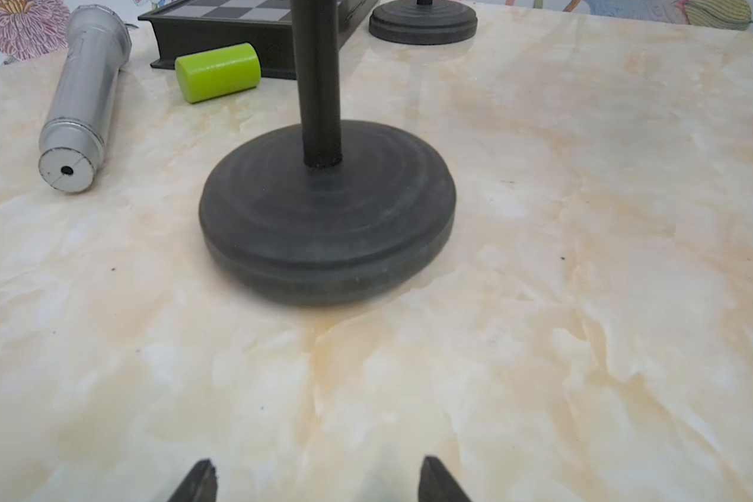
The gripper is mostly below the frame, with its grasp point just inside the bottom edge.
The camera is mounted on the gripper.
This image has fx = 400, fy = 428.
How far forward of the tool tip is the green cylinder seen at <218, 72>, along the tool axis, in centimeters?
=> 26.4
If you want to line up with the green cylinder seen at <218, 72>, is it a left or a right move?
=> left
